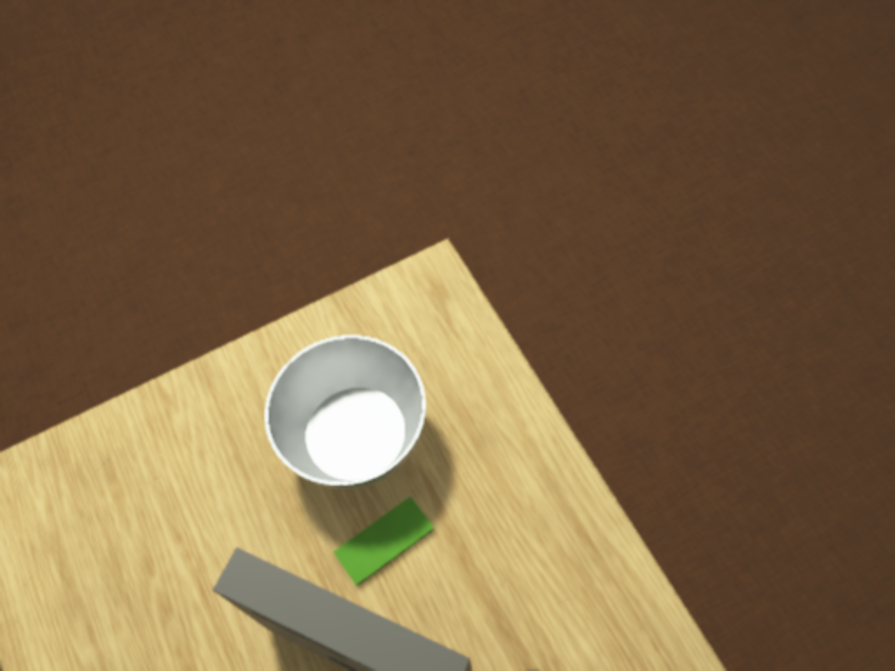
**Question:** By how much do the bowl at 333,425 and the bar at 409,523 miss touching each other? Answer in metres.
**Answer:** 0.03 meters.

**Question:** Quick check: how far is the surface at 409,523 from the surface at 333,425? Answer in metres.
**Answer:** 0.11 meters.

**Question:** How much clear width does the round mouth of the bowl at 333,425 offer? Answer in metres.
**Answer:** 0.13 meters.

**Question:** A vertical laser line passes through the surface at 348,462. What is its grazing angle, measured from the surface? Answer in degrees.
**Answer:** 90°.

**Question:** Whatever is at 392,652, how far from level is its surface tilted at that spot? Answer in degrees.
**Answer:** 0°.

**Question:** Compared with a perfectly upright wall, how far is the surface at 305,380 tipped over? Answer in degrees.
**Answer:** 21°.

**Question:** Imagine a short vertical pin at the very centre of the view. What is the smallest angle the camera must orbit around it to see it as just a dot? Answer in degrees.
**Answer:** 27°.

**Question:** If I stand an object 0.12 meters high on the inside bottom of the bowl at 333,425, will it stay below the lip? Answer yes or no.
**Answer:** No.

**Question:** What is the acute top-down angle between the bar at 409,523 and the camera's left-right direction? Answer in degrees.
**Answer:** 36°.

